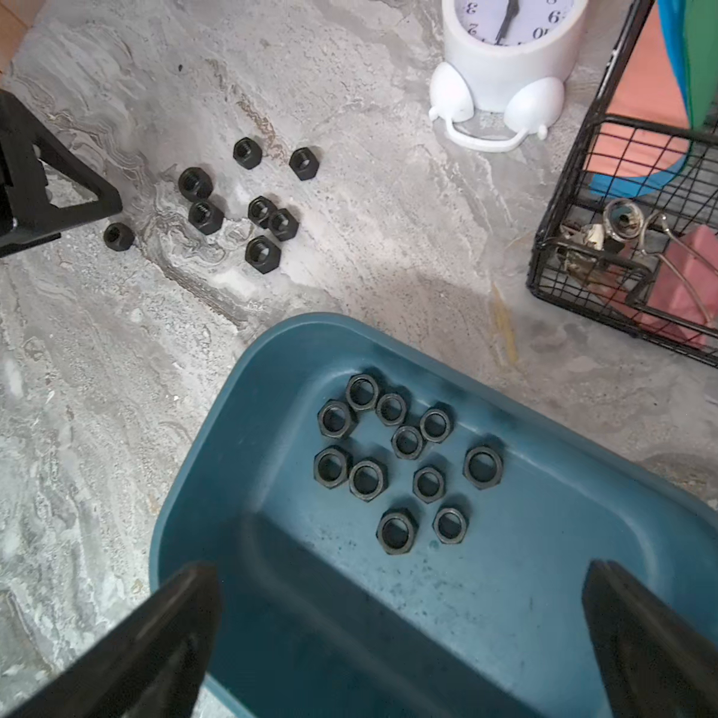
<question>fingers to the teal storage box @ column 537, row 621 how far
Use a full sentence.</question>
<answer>Measured at the fingertips, my distance to the teal storage box @ column 537, row 621 is 15.5cm.</answer>
